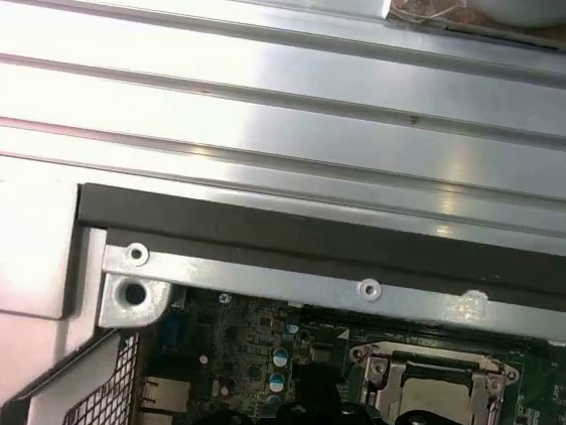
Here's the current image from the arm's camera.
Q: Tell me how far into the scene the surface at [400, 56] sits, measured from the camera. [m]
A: Approximately 0.265 meters.
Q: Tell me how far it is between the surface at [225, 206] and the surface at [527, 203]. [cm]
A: Approximately 25.2 centimeters.
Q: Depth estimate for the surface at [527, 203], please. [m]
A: Approximately 0.265 meters.
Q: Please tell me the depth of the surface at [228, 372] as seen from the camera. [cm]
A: Approximately 23.5 centimeters.
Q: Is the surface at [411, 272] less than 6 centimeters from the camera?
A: No.
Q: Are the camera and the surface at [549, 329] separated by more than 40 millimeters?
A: Yes.
